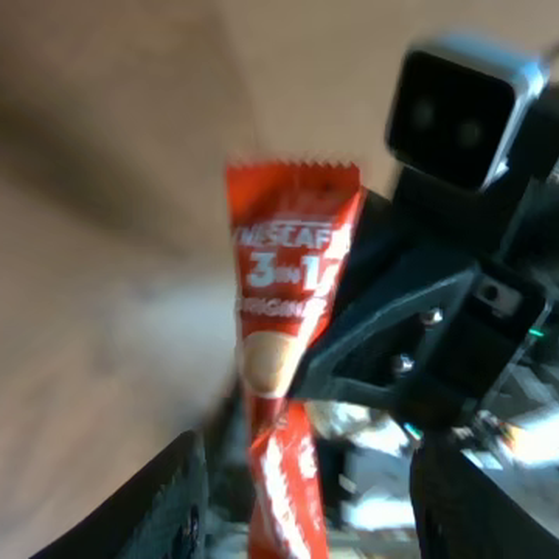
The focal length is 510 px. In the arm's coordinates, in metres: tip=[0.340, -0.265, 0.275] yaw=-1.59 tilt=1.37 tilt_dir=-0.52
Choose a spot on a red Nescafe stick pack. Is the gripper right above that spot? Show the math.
Red Nescafe stick pack: at (295, 201)
Spot straight below the gripper: left of the image
Gap right in the image ≈ -0.012 m (as if seen from straight overhead; perspective puts the point's pixel right of the landing spot)
Gap up in the image ≈ 0.054 m
Image right, in the arm's axes = (cos(yaw), sin(yaw)) = (cos(-1.59), sin(-1.59)) = (-0.019, -1.000)
Image up, in the arm's axes = (-sin(yaw), cos(yaw)) = (1.000, -0.019)
Move = gap right · image right + gap up · image up = -0.012 · (-0.019, -1.000) + 0.054 · (1.000, -0.019) = (0.054, 0.011) m
Goal = tip + move = (0.340, -0.265) + (0.054, 0.011) = (0.394, -0.254) m
Length of the move = √(0.054² + 0.011²) = 0.055 m
Lined up (within 0.02 m)? 0.055 ≥ 0.02, so no
